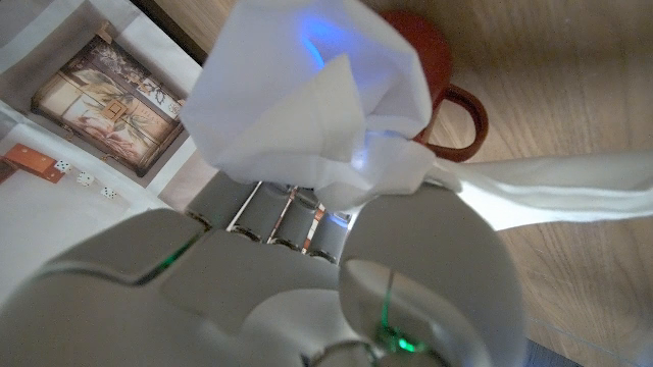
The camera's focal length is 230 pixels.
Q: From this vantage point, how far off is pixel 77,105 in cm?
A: 28.1
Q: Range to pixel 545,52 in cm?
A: 12.3
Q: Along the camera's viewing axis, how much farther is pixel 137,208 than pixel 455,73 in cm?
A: 16.5
